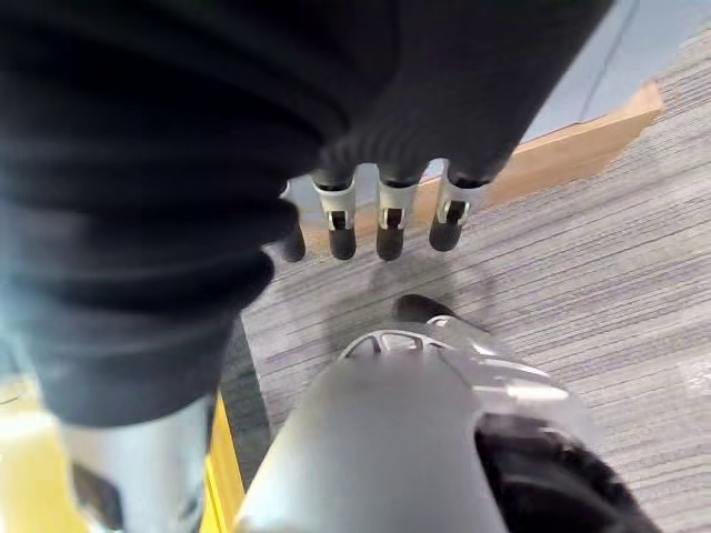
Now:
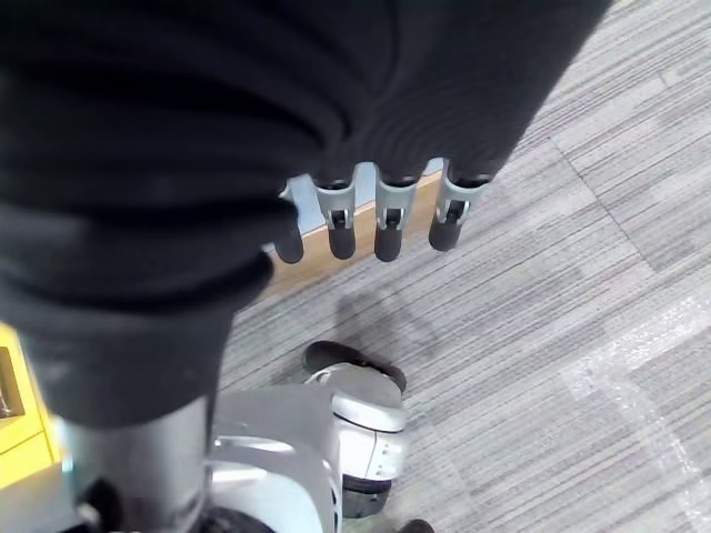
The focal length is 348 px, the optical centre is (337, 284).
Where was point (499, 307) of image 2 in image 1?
[620, 285]
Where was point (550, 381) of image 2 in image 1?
[664, 373]
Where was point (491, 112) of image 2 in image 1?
on the gripper
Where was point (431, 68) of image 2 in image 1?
on the gripper
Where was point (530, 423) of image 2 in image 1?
[631, 412]
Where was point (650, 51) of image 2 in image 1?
out of view
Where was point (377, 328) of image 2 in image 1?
[474, 289]
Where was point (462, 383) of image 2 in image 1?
[560, 359]
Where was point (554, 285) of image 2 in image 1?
[693, 270]
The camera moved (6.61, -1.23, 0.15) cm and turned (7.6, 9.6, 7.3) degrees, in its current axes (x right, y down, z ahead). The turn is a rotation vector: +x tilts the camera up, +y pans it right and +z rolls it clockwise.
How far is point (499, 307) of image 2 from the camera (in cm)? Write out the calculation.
Same point in image 1: (620, 285)
Lens distortion: small
Without the rotation = (620, 285) rotated by (-7.6, -9.6, -7.3) degrees = (536, 300)
Disparity in x = 536 - 499 = 37 px
Pixels from centre = 536 - 337 = 199 px
Depth = (focal length * move right - pixels from centre * move ahead) / disparity = (348 * 6.61 - 199 * 0.15) / 37 = (2300.28 - 29.85) / 37 = 2270.43 / 37 = 61.4 cm
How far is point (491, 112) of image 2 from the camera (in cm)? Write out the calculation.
Same point in image 1: it moves with the camera, so can't triangulate
Depth ~ 8.7 cm
